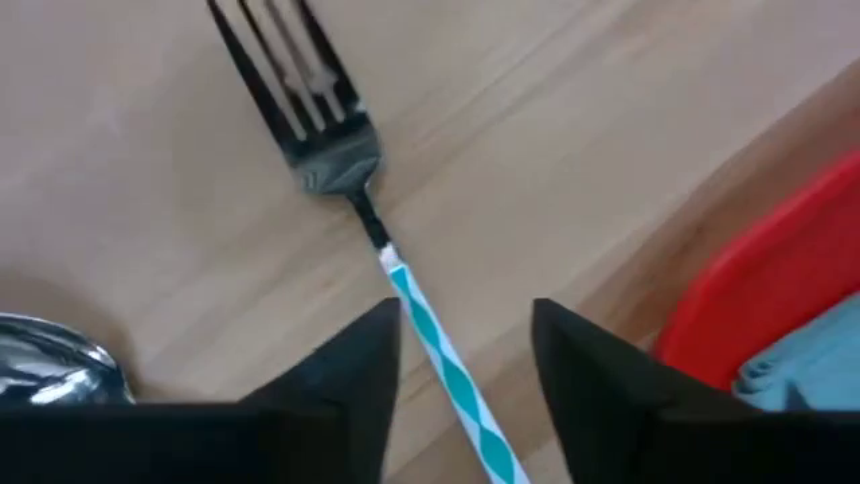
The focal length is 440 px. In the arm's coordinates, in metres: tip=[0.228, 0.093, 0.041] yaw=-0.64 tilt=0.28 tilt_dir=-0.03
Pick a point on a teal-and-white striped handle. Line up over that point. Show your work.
Teal-and-white striped handle: at (437, 335)
Where the gripper would land: (420, 262)
Gap right in the picture ≈ 0.007 m
Gap up in the picture ≈ -0.031 m
Picture right, in the arm's axes = (cos(yaw), sin(yaw)) = (cos(-0.64), sin(-0.64)) = (0.802, -0.597)
Picture up, in the arm's axes = (-sin(yaw), cos(yaw)) = (0.597, 0.802)
Move = gap right × picture right + gap up × picture up = 0.007 × (0.802, -0.597) + (-0.031) × (0.597, 0.802) = (-0.013, -0.029) m
Target = tip + move = (0.228, 0.093) + (-0.013, -0.029) = (0.215, 0.064) m
Length of the move = √((-0.013)² + (-0.029)²) = 0.032 m
Lined up to begin with (within 0.02 m)? 0.032 ≥ 0.02, so no
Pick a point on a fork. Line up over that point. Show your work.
Fork: at (323, 128)
Where the gripper would land: (420, 262)
Gap right in the picture ≈ -0.035 m
Gap up in the picture ≈ 0.052 m
Picture right, in the arm's axes = (cos(yaw), sin(yaw)) = (cos(-0.64), sin(-0.64)) = (0.802, -0.597)
Picture up, in the arm's axes = (-sin(yaw), cos(yaw)) = (0.597, 0.802)
Move = gap right × picture right + gap up × picture up = -0.035 × (0.802, -0.597) + 0.052 × (0.597, 0.802) = (0.003, 0.063) m
Target = tip + move = (0.228, 0.093) + (0.003, 0.063) = (0.231, 0.156) m
Length of the move = √(0.003² + 0.063²) = 0.063 m
Lined up to begin with (within 0.02 m)? 0.063 ≥ 0.02, so no
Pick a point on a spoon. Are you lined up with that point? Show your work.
Spoon: at (49, 370)
Where the gripper would land: (420, 262)
Gap right in the picture ≈ -0.136 m
Gap up in the picture ≈ -0.033 m
Picture right, in the arm's axes = (cos(yaw), sin(yaw)) = (cos(-0.64), sin(-0.64)) = (0.802, -0.597)
Picture up, in the arm's axes = (-sin(yaw), cos(yaw)) = (0.597, 0.802)
Move = gap right × picture right + gap up × picture up = -0.136 × (0.802, -0.597) + (-0.033) × (0.597, 0.802) = (-0.129, 0.055) m
Target = tip + move = (0.228, 0.093) + (-0.129, 0.055) = (0.099, 0.148) m
Length of the move = √((-0.129)² + 0.055²) = 0.140 m
Lined up (within 0.02 m)? 0.140 ≥ 0.02, so no
